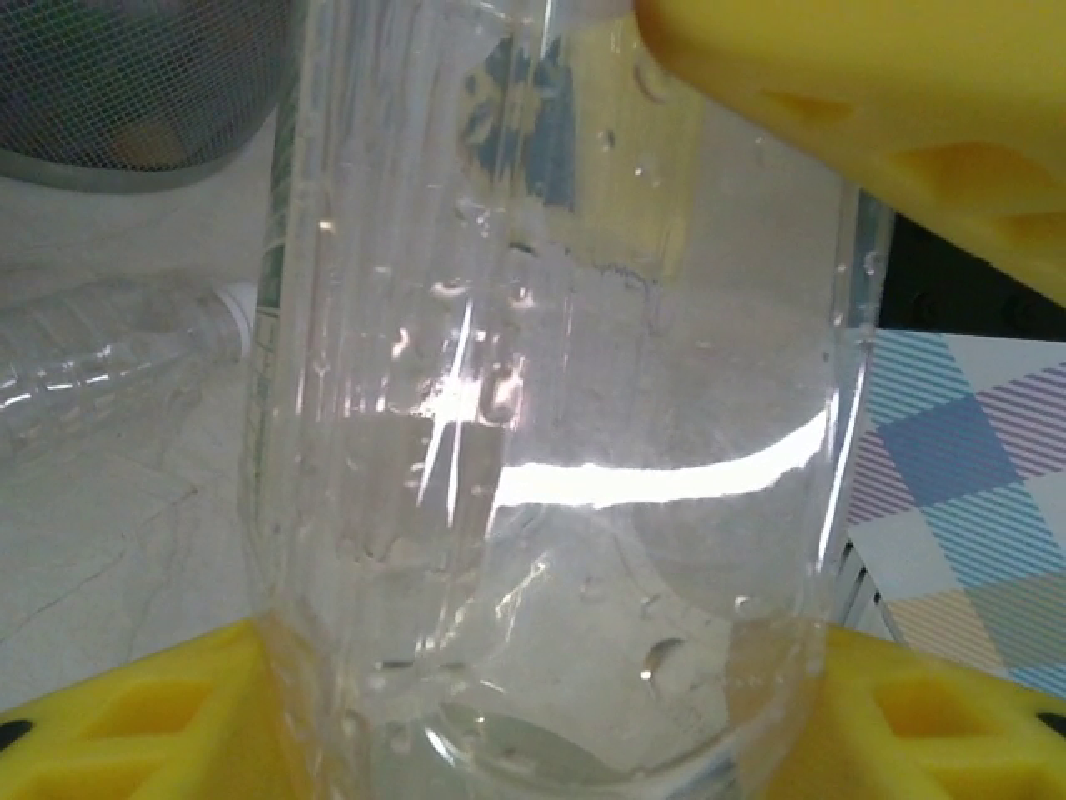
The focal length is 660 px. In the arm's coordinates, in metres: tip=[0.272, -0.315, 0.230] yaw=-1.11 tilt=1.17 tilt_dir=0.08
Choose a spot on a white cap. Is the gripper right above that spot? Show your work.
White cap: at (239, 295)
Where the gripper would land: (132, 752)
Error right in the picture ≈ -0.020 m (measured in the arm's xy plane; from this camera angle, the point appears right of the landing spot)
Error up in the picture ≈ 0.160 m
Picture right, in the arm's axes = (cos(yaw), sin(yaw)) = (cos(-1.11), sin(-1.11)) = (0.445, -0.896)
Picture up, in the arm's axes = (-sin(yaw), cos(yaw)) = (0.896, 0.445)
Move = error right × picture right + error up × picture up = -0.020 × (0.445, -0.896) + 0.160 × (0.896, 0.445) = (0.134, 0.089) m
New position = tip + move = (0.272, -0.315) + (0.134, 0.089) = (0.406, -0.226) m
Length of the move = √(0.134² + 0.089²) = 0.161 m
Lined up (within 0.02 m)? 0.161 ≥ 0.02, so no
